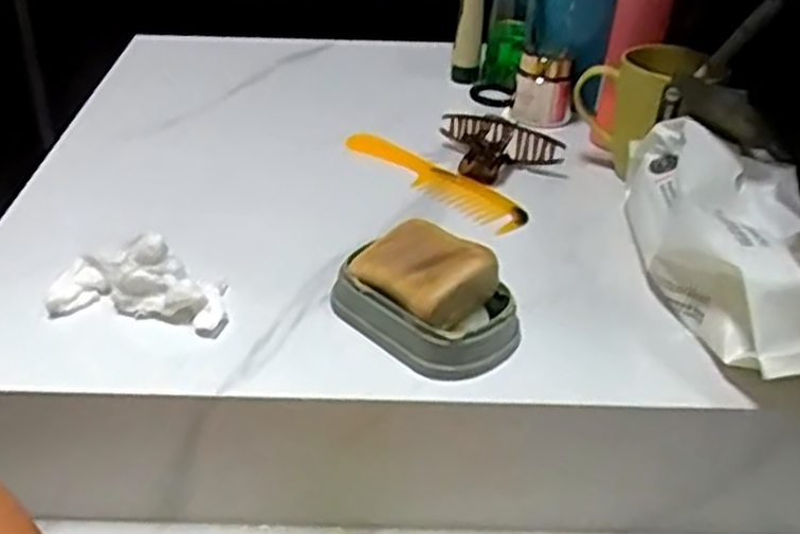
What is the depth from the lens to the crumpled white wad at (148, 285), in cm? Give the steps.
Opposite edges: (46, 293), (227, 316)
Actual span across the line of sight ~ 12.1 cm
Span in pixels = sqrt((227 - 46)**2 + (316 - 293)**2) = 182 px
Focal length ~ 800 px
Depth = focal length * actual span / span in pixels = 800 * 12.1 / 182 = 53.2 cm
